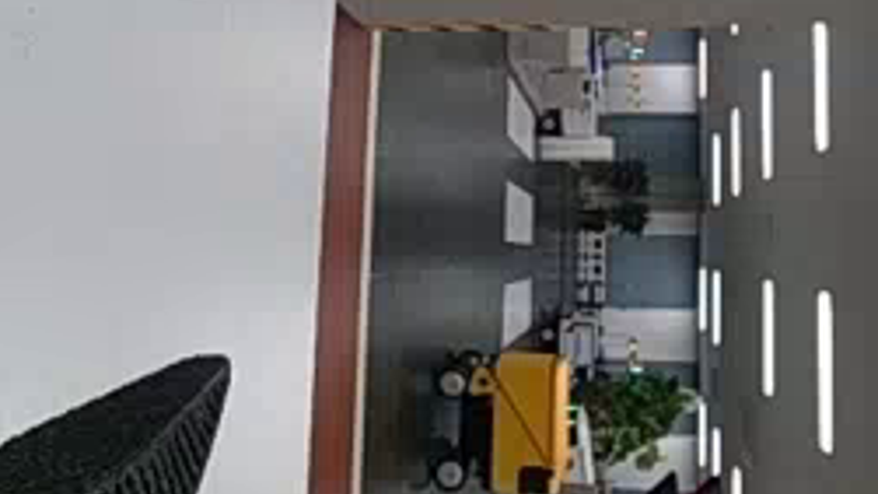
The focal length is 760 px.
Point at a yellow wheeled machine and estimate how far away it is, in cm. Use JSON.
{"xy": [512, 390], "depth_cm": 427.3}
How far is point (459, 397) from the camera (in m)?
4.429
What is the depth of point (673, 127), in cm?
1207.3
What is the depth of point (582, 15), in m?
2.810
